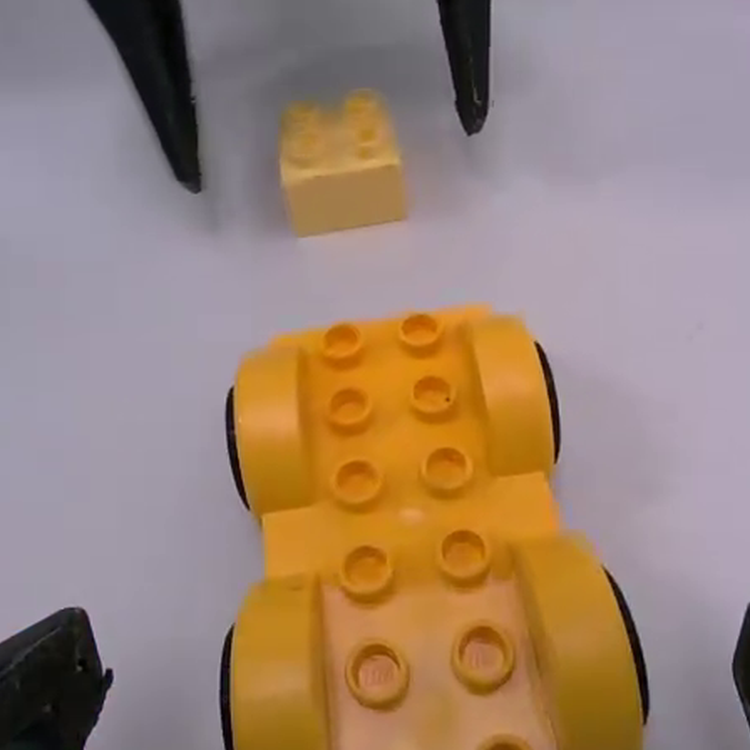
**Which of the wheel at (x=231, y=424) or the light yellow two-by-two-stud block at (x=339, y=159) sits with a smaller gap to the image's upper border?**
The light yellow two-by-two-stud block

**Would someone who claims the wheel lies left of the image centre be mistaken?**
No

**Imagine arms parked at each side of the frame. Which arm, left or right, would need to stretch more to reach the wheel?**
Right

